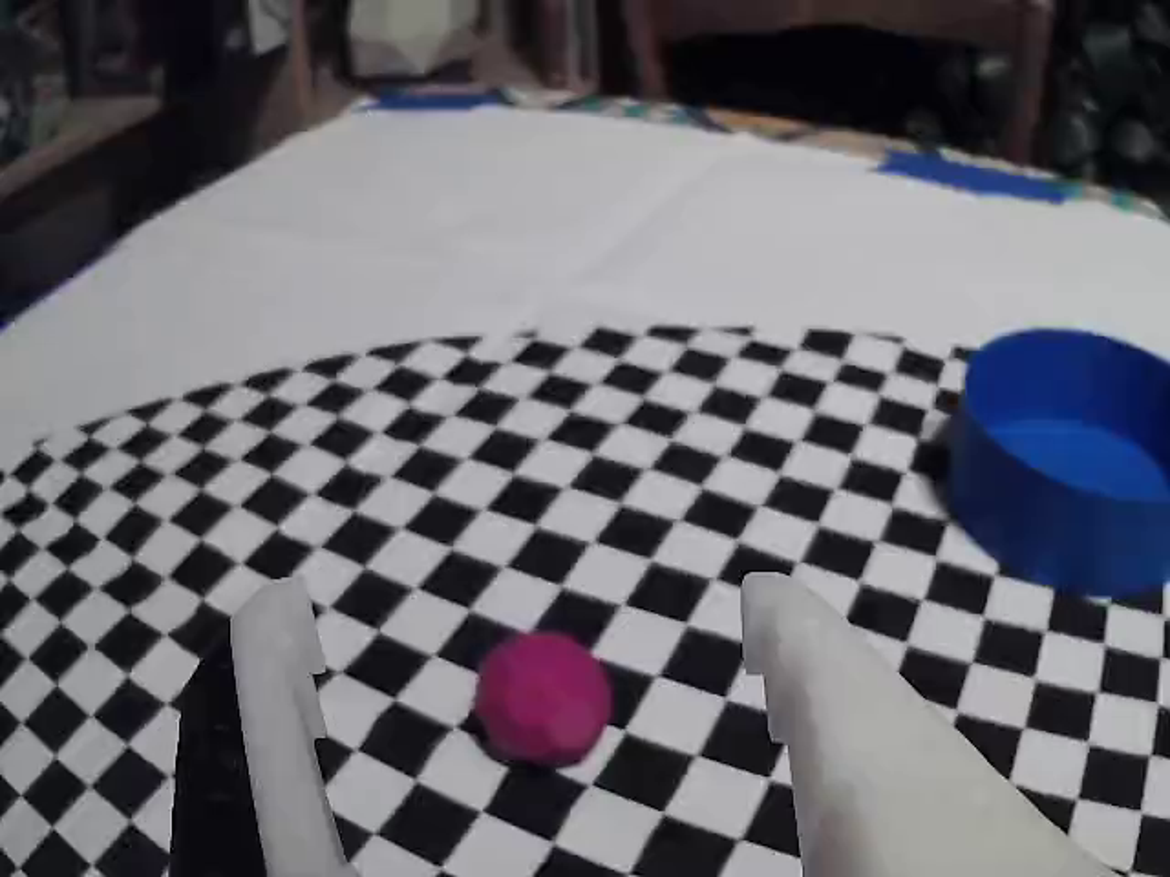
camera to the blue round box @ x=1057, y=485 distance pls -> About 27.3 centimeters.
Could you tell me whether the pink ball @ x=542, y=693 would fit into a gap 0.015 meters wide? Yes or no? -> No.
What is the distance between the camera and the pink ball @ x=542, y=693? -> Roughly 22.8 centimeters from the viewpoint.
